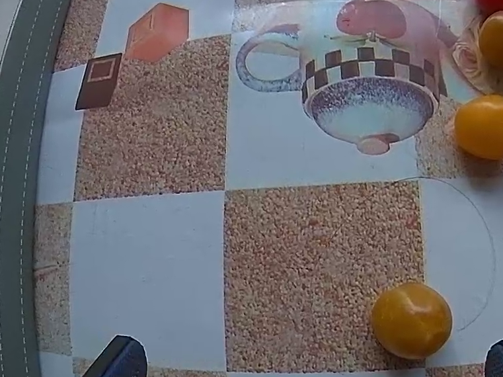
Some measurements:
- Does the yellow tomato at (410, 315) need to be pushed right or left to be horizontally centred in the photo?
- Left
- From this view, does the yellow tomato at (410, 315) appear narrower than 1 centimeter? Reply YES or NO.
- NO
